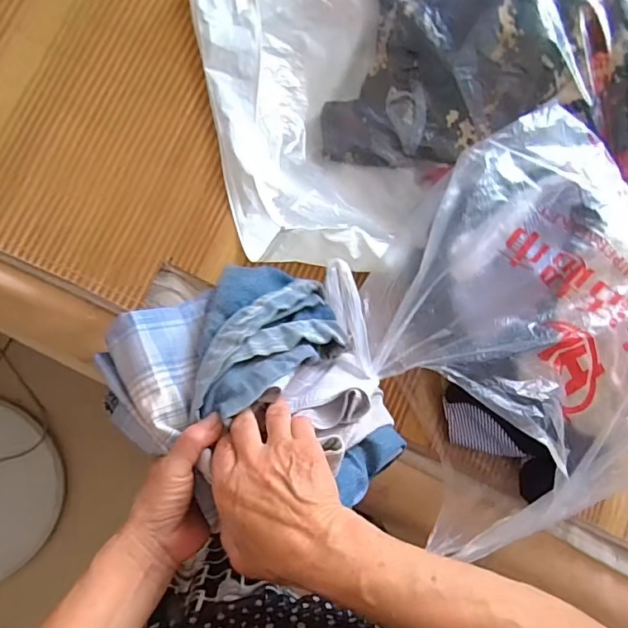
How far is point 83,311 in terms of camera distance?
1.925 feet

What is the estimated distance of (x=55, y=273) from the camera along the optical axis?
579 mm

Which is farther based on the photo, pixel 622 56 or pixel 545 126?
pixel 622 56

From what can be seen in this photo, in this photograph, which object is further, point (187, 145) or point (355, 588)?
point (187, 145)

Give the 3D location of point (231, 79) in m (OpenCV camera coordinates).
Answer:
(-0.096, -0.282, 0.622)

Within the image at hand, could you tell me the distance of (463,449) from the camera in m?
0.612

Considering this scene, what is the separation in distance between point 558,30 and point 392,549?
0.597 metres

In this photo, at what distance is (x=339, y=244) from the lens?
0.551 meters

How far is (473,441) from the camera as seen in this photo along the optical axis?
1.973 ft

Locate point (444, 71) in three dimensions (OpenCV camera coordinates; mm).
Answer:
(155, -283, 580)

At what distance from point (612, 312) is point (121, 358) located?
42.8 centimetres

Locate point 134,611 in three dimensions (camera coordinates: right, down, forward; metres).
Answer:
(-0.117, 0.196, 0.329)

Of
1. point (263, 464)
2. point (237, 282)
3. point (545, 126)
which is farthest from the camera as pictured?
point (545, 126)

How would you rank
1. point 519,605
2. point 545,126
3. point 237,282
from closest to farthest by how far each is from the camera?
point 519,605, point 237,282, point 545,126

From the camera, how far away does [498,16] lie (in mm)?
571

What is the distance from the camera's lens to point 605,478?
47.9 cm

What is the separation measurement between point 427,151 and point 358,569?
1.595ft

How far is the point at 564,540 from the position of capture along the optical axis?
613 millimetres

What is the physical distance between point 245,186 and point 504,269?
318mm

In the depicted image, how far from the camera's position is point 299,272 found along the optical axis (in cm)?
55.1

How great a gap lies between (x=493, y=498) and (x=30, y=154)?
0.689 meters

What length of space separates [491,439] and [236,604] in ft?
1.226

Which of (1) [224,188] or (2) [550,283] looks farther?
(1) [224,188]
